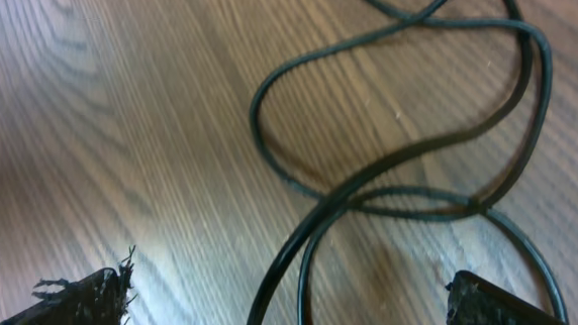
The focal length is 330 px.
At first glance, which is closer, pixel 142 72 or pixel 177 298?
pixel 177 298

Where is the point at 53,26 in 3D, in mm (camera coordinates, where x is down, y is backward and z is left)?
(-109, -264, 190)

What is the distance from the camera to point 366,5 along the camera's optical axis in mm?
209

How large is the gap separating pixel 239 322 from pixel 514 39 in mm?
224

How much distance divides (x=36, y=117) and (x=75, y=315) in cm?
23.7

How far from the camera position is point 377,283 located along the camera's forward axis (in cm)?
17.3

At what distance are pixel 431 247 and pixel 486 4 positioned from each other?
147 millimetres

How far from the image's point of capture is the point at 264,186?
0.649ft

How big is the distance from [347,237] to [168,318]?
11.6 centimetres

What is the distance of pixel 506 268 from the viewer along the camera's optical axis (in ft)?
0.532

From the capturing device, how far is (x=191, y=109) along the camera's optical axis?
0.722 ft

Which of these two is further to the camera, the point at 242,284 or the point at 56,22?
the point at 56,22

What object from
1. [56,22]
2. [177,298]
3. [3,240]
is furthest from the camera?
[56,22]

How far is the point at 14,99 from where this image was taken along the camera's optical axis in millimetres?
256

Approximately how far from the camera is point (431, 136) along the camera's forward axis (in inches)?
7.23

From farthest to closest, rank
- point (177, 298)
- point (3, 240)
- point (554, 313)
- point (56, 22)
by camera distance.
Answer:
point (56, 22) > point (3, 240) > point (177, 298) > point (554, 313)

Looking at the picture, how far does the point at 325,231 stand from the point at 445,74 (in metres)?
0.114

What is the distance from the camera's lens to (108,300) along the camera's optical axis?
3.31 inches

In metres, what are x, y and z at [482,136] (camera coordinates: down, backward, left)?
(-0.014, -0.178, -0.106)

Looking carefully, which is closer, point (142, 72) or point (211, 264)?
point (211, 264)

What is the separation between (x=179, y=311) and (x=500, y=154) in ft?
0.662

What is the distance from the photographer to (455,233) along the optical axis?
171 millimetres

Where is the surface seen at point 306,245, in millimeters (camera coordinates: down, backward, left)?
(47, -185, -10)
